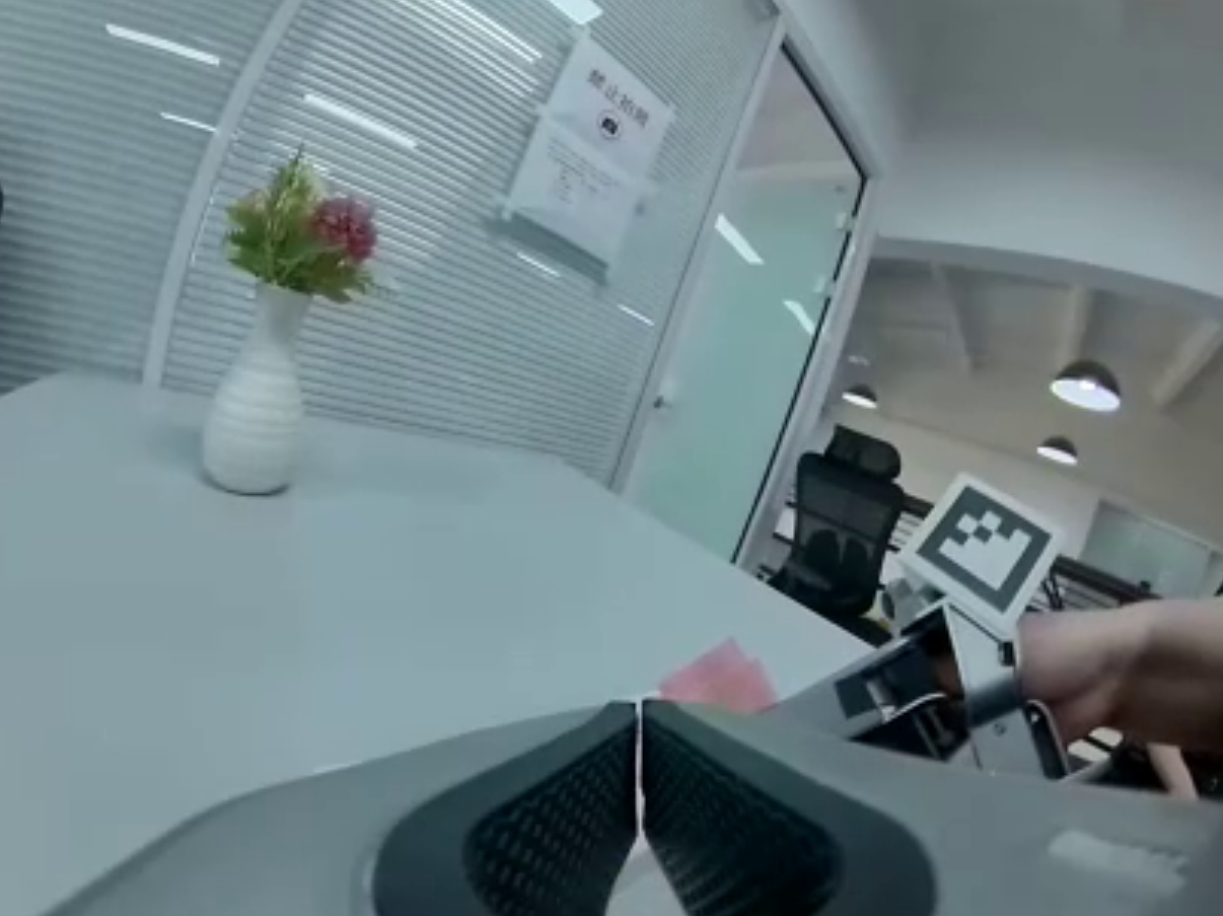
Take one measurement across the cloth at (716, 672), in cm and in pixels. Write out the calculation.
Physical size ≈ 5.3 cm
Edges: (678, 666), (768, 682)
Apparent size = √((768 - 678)² + (682 - 666)²) = 91 px
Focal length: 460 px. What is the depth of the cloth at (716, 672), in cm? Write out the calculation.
Depth = focal length · physical size / apparent size = 460 · 5.3 / 91 = 26.8 cm
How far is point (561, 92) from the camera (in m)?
0.873
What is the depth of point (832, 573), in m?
1.832
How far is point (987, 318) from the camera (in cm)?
356.3
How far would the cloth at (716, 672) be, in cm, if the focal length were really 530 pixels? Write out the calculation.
Depth = focal length · physical size / apparent size = 530 · 5.3 / 91 = 30.9 cm
